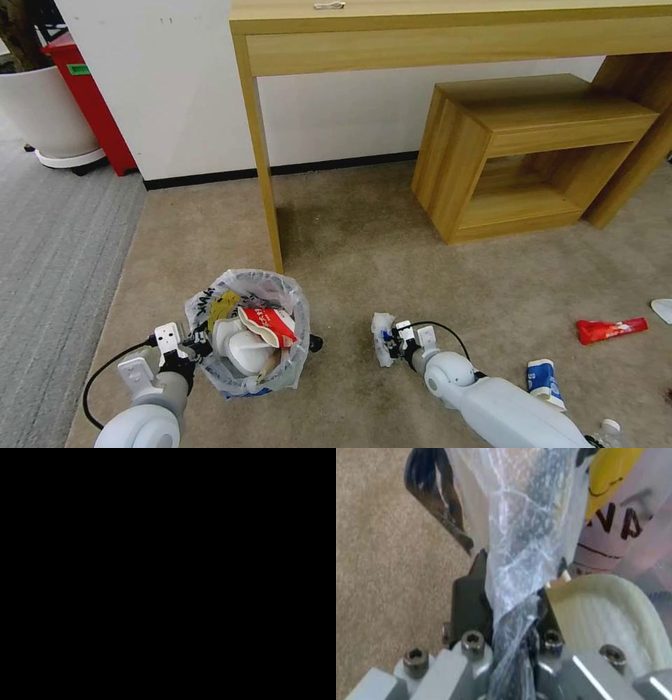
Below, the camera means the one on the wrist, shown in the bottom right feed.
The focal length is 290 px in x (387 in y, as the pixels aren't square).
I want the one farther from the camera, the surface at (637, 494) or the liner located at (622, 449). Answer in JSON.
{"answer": "surface at (637, 494)"}

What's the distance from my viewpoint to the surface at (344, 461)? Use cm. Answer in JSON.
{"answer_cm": 46.8}

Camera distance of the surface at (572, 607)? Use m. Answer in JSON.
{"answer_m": 0.155}

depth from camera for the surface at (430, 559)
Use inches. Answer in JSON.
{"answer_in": 17.6}

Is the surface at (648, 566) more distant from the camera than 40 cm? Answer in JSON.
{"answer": false}

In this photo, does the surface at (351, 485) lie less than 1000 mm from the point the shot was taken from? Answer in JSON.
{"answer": true}

